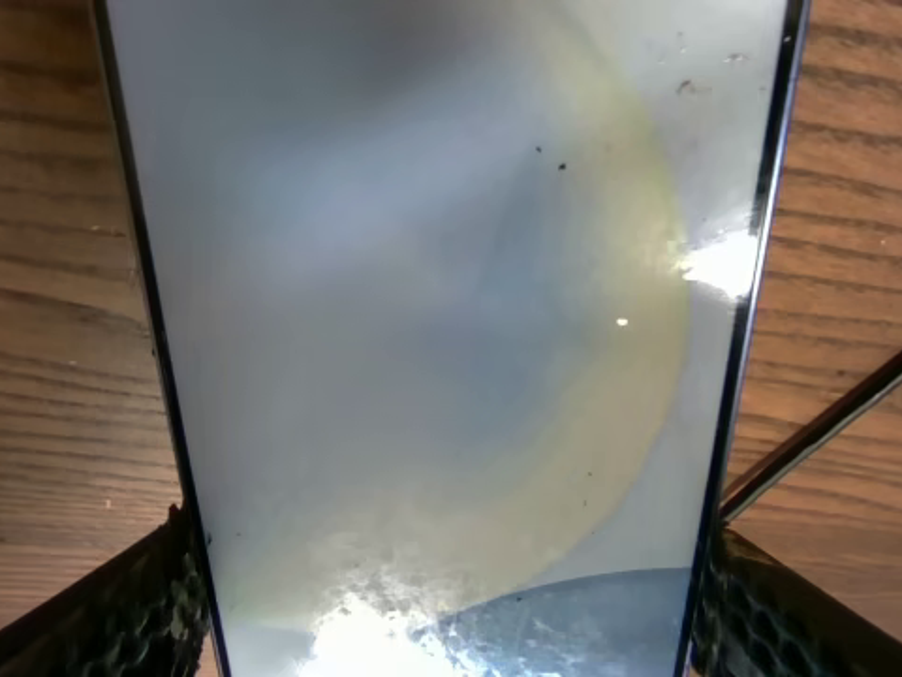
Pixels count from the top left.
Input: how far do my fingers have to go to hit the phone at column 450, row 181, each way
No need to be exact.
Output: Left by 0 mm, up by 57 mm and forward by 3 mm.
